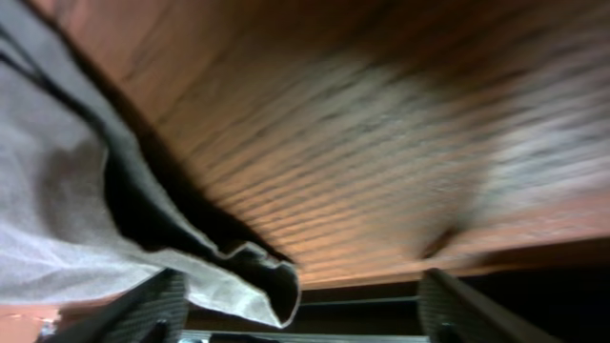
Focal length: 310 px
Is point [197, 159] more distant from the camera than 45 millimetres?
yes
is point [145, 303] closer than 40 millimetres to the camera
no
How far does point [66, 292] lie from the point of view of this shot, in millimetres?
The camera is 153 millimetres from point [66, 292].
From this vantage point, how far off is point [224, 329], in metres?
Estimated at 0.180 metres.
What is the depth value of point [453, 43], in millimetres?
Point [453, 43] sits about 37 millimetres away.
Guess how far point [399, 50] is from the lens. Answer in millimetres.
Somewhere near 39 millimetres.
